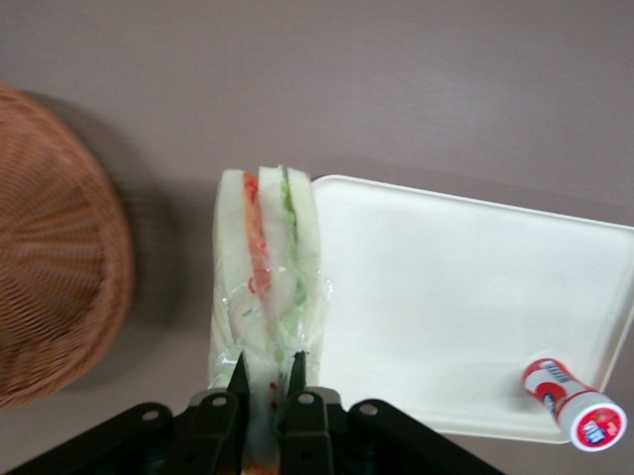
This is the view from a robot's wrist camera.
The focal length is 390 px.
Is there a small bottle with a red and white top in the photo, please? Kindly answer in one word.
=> Yes
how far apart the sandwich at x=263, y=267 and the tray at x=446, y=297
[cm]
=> They're about 30.0 centimeters apart.
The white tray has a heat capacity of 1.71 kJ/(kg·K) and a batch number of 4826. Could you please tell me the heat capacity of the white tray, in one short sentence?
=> The white tray has a heat capacity of 1.71 kJ/(kg·K).
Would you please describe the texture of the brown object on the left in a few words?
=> Woven, wicker-like texture
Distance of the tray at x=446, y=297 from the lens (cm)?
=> Approximately 40.7 centimeters.
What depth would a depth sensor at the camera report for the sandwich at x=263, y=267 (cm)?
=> The camera is 15.5 centimeters from the sandwich at x=263, y=267.
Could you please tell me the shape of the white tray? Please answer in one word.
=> Rectangular
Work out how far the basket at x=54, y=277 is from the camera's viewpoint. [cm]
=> 36.2 centimeters, roughly.
